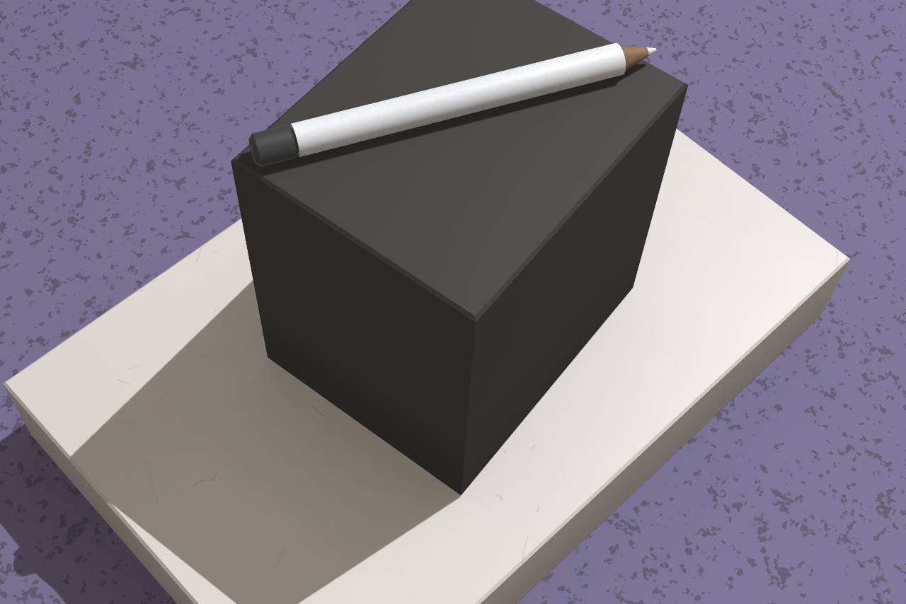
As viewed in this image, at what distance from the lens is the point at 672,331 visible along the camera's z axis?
374 millimetres

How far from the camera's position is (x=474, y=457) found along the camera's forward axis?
0.333 metres

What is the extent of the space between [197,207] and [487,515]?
162 mm

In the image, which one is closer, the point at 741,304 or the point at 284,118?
the point at 284,118

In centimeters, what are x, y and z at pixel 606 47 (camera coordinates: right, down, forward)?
(3.6, -6.0, 30.0)

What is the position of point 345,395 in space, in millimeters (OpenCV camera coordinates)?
(-29, 26, 346)

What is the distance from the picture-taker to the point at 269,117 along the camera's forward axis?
1.502 ft

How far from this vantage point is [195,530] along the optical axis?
0.336 m

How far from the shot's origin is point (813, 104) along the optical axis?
469 millimetres

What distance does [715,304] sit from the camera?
0.380 metres

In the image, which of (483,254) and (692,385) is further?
(692,385)

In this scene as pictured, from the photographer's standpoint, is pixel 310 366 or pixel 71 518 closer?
pixel 310 366

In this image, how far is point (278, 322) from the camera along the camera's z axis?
1.114ft

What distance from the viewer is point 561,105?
11.81 inches

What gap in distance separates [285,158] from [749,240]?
16.9cm

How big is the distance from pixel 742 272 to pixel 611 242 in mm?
75

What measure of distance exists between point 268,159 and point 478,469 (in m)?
0.109

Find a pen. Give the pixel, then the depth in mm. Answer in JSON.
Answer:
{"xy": [442, 102], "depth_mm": 290}
